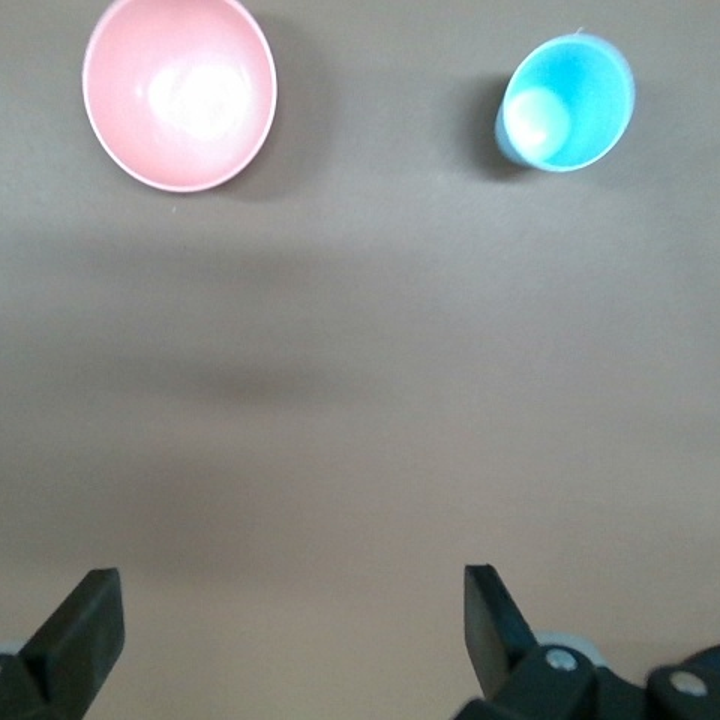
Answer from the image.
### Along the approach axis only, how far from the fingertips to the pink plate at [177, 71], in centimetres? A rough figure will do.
About 30 centimetres

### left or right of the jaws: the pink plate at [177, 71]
Left

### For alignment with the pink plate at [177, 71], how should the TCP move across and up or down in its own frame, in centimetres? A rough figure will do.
Left 10 centimetres, then up 24 centimetres

